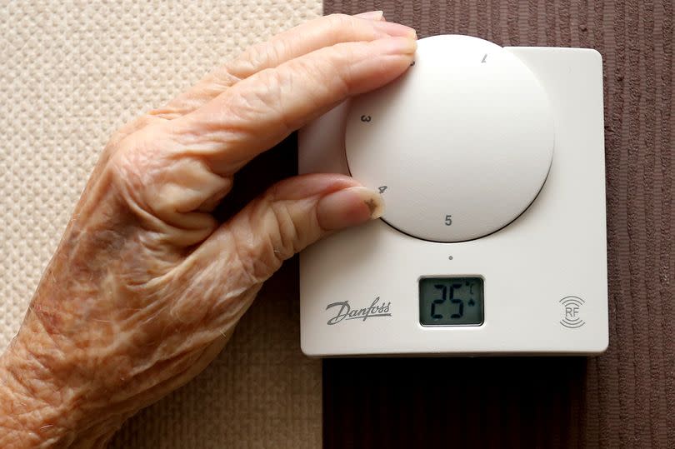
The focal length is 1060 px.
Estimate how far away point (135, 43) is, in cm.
32.5
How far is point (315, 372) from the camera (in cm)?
31.7
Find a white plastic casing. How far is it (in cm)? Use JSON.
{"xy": [508, 256], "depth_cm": 29.3}
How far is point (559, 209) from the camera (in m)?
0.295
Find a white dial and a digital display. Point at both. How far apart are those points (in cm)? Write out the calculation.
White dial: pixel (453, 140), depth ≈ 28.8 cm
Digital display: pixel (451, 301), depth ≈ 29.3 cm
Difference across the image ≈ 4.4 cm
Depth difference = 29.3 − 28.8 = 0.5 cm
Straight-line distance = √(difference across the image² + depth difference²) = √(4.4² + 0.5²) = 4.4 cm
